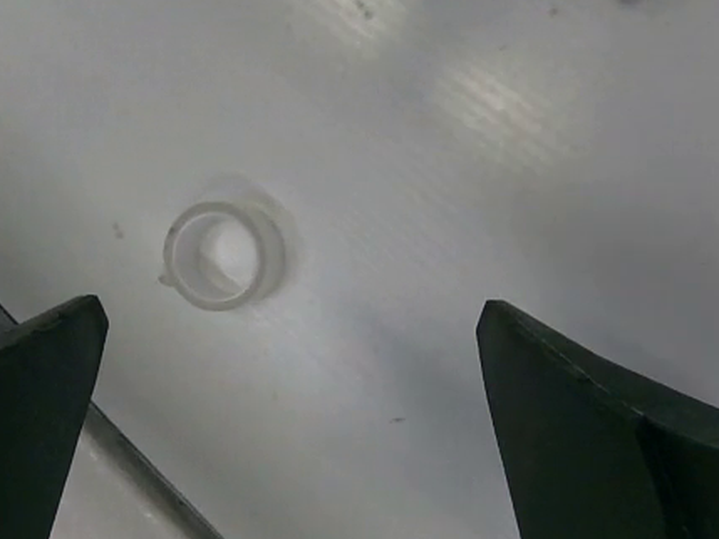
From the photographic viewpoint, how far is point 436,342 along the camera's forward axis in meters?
0.282

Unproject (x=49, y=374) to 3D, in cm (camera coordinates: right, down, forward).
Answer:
(-5.8, 2.0, 11.9)

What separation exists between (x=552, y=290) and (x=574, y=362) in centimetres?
16.3

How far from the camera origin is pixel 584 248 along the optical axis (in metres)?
0.260

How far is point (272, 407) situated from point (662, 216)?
0.603ft

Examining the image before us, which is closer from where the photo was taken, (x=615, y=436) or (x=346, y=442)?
(x=615, y=436)

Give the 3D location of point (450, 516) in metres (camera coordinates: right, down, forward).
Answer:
(0.038, 0.105, 0.289)

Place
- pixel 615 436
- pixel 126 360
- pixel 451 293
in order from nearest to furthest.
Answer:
pixel 615 436
pixel 451 293
pixel 126 360

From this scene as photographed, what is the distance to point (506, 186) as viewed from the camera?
0.871 ft

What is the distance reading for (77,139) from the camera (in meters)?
0.323

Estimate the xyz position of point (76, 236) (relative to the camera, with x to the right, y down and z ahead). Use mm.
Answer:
(-147, -17, 331)

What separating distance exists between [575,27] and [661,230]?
8.3 centimetres

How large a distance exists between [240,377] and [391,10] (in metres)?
0.178

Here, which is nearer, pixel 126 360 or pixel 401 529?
pixel 401 529

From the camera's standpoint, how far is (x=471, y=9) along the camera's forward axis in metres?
0.261

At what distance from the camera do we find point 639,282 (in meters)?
0.256

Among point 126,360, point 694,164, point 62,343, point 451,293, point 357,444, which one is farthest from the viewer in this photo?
point 126,360

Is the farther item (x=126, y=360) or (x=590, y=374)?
(x=126, y=360)

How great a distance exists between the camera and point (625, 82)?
0.816 ft

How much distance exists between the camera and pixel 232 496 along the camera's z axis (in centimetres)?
32.0

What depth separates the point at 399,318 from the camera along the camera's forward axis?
285mm

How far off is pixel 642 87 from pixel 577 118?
25 millimetres

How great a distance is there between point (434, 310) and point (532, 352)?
163mm
